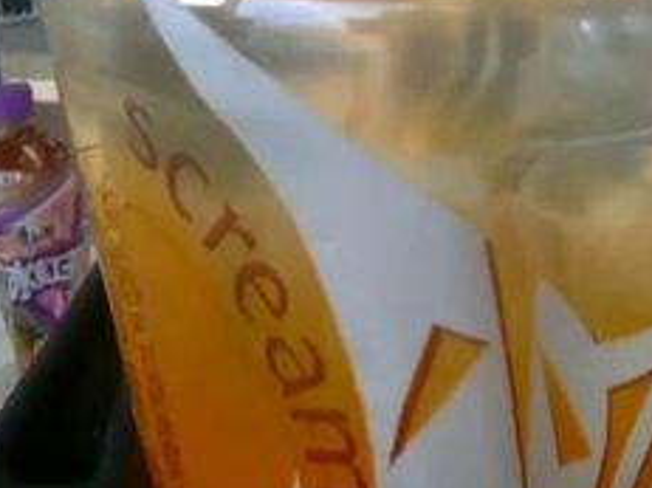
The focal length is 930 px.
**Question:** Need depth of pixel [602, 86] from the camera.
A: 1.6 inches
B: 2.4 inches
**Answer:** B

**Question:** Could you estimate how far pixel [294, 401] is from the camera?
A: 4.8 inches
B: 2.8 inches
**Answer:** B

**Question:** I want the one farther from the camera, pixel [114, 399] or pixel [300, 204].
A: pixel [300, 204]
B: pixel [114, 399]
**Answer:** B

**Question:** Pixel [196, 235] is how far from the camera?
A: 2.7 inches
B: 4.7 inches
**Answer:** A

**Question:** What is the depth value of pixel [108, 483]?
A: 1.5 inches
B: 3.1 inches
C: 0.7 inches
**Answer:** B

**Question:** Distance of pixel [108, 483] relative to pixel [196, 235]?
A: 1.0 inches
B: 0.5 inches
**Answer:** A

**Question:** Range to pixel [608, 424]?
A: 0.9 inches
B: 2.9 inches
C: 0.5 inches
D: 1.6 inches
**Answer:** B

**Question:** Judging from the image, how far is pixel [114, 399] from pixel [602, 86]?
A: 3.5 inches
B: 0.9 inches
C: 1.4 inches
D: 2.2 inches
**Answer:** D

